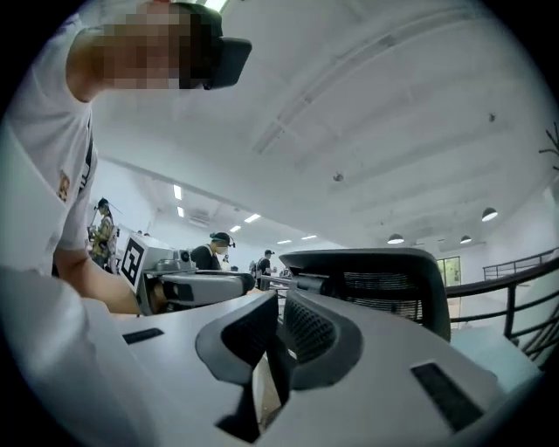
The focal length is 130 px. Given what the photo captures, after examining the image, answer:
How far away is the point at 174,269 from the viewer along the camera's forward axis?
0.486 ft

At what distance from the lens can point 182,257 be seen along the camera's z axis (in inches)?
6.80

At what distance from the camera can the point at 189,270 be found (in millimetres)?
173

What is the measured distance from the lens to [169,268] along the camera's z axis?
14.1 centimetres

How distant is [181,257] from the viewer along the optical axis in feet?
0.560
